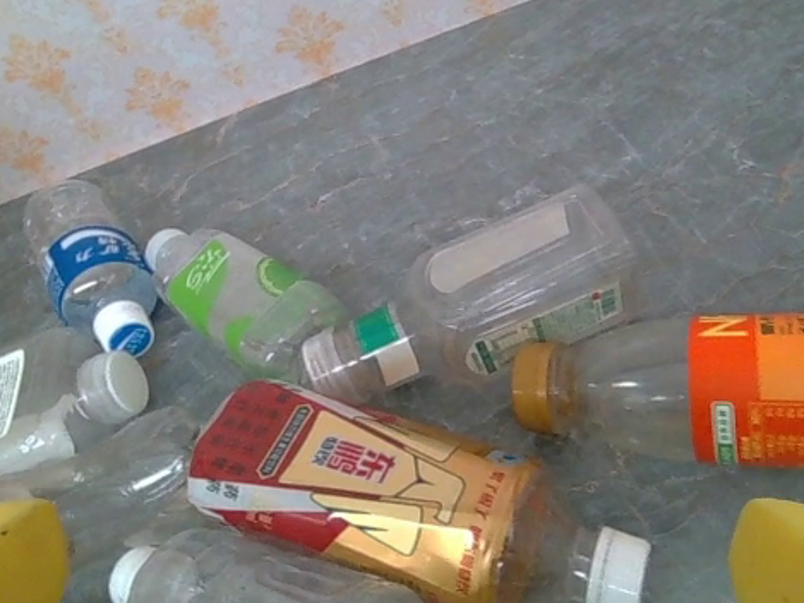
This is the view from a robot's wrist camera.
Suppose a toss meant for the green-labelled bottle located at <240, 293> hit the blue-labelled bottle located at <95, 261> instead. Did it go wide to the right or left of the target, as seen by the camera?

Left.

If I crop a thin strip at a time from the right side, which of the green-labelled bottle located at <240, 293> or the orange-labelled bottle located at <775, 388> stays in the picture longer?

The green-labelled bottle.

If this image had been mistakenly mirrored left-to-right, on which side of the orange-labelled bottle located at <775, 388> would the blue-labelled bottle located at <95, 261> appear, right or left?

Right.

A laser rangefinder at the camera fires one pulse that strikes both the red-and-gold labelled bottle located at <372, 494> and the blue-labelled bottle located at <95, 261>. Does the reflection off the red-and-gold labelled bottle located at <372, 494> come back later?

No.

